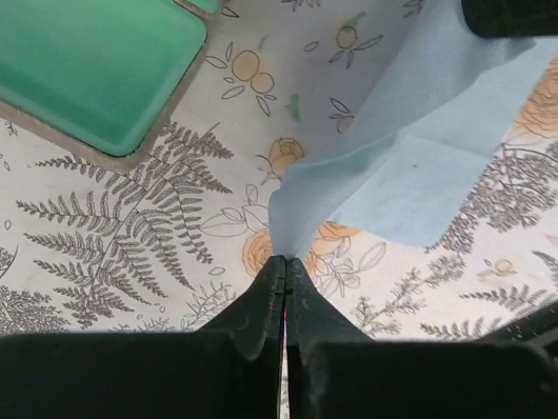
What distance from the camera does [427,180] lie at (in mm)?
186

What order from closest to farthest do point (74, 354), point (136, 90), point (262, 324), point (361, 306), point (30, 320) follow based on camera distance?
1. point (74, 354)
2. point (262, 324)
3. point (136, 90)
4. point (361, 306)
5. point (30, 320)

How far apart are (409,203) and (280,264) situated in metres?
0.087

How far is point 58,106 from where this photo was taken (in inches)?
5.46

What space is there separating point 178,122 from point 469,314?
0.185 meters

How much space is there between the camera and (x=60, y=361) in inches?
1.28

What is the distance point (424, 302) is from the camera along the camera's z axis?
0.225 metres

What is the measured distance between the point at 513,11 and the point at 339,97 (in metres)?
0.095

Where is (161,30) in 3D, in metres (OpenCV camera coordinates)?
(-0.044, -0.067, 0.154)

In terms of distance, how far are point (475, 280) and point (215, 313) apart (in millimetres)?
146

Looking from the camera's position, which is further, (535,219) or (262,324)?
(535,219)

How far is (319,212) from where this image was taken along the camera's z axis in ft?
0.471

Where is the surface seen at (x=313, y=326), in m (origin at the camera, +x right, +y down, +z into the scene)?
(0.007, 0.024, 0.083)

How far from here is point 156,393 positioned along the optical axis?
1.21 inches

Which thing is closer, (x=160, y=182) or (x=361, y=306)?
(x=160, y=182)

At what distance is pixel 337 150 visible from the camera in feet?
0.450

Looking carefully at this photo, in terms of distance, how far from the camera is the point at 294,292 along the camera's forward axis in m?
0.105

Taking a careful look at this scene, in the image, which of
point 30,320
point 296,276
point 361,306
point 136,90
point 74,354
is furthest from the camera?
point 30,320

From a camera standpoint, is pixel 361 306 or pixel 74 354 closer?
pixel 74 354

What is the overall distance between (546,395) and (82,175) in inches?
8.43

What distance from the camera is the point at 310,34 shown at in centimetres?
16.5

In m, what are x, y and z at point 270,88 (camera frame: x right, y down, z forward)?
(-0.004, -0.052, 0.177)

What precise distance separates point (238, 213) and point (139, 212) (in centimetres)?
5.2
